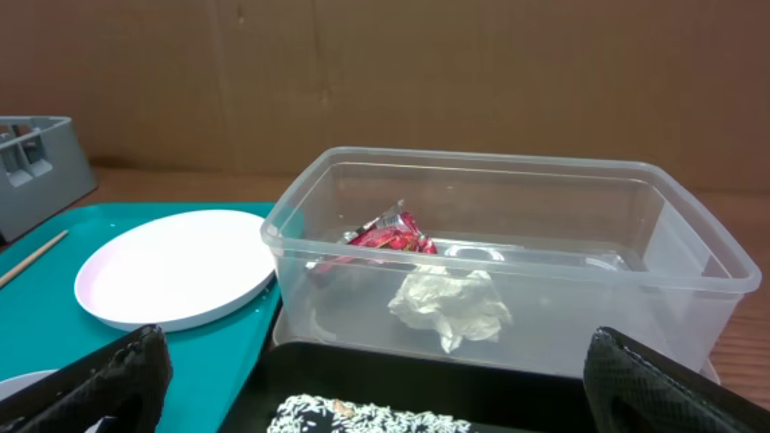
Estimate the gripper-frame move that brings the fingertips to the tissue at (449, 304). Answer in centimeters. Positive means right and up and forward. (5.0, -12.3, 16.6)
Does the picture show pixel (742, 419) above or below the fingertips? Below
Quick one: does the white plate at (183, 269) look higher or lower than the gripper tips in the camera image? Higher
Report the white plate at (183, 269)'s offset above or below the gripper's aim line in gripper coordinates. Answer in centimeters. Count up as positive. -17.9
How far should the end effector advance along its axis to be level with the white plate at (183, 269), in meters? 0.284
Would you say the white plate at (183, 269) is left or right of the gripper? left
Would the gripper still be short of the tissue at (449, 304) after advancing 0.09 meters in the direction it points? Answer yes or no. Yes
